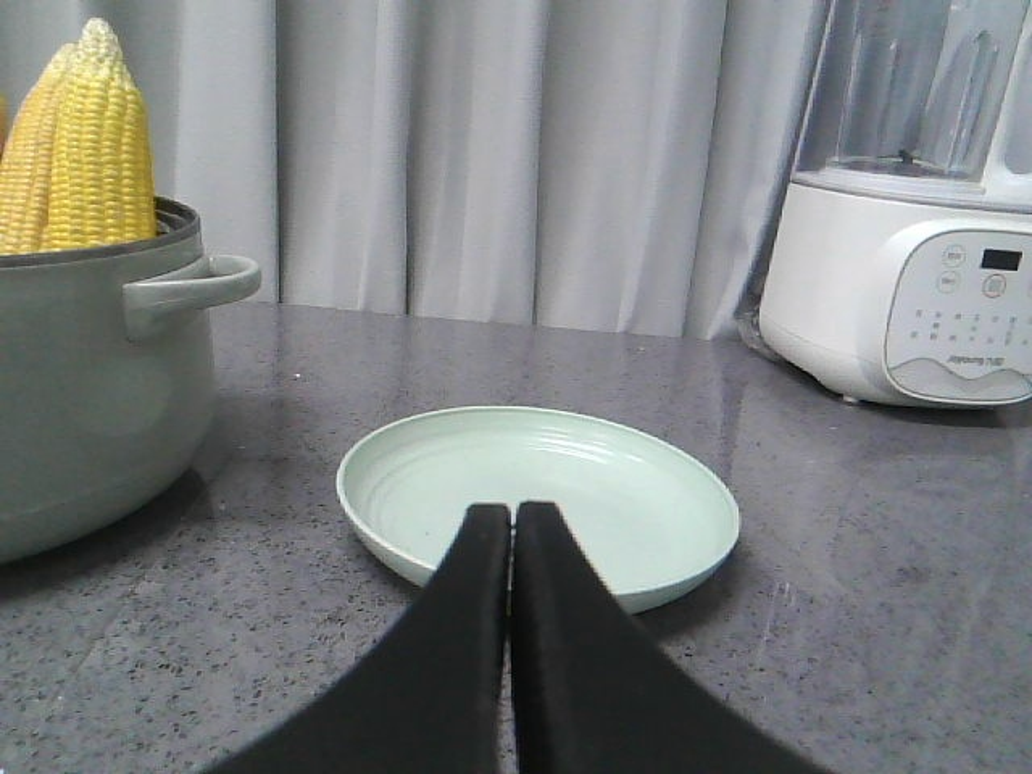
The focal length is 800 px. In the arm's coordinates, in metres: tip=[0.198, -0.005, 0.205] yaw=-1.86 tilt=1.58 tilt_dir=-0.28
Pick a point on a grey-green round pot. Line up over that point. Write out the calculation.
Grey-green round pot: pixel (105, 334)
Spot straight below the gripper: below the picture
Error right in the picture ≈ -0.161 m
Error up in the picture ≈ 0.204 m
Picture right, in the arm's axes = (cos(yaw), sin(yaw)) = (cos(-1.86), sin(-1.86)) = (-0.285, -0.958)
Picture up, in the arm's axes = (-sin(yaw), cos(yaw)) = (0.958, -0.285)
Move = error right × picture right + error up × picture up = -0.161 × (-0.285, -0.958) + 0.204 × (0.958, -0.285) = (0.241, 0.096) m
Goal = tip + move = (0.198, -0.005) + (0.241, 0.096) = (0.439, 0.091) m
Distance to move = √(0.241² + 0.096²) = 0.259 m
Lined up already (within 0.02 m)? 0.259 ≥ 0.02, so no
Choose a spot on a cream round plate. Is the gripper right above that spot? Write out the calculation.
Cream round plate: pixel (650, 516)
Spot straight below the gripper: below the picture
Error right in the picture ≈ 0.082 m
Error up in the picture ≈ 0.258 m
Picture right, in the arm's axes = (cos(yaw), sin(yaw)) = (cos(-1.86), sin(-1.86)) = (-0.285, -0.958)
Picture up, in the arm's axes = (-sin(yaw), cos(yaw)) = (0.958, -0.285)
Move = error right × picture right + error up × picture up = 0.082 × (-0.285, -0.958) + 0.258 × (0.958, -0.285) = (0.224, -0.152) m
Goal = tip + move = (0.198, -0.005) + (0.224, -0.152) = (0.422, -0.157) m
Distance to move = √(0.224² + (-0.152)²) = 0.271 m
Lined up (within 0.02 m)? 0.271 ≥ 0.02, so no
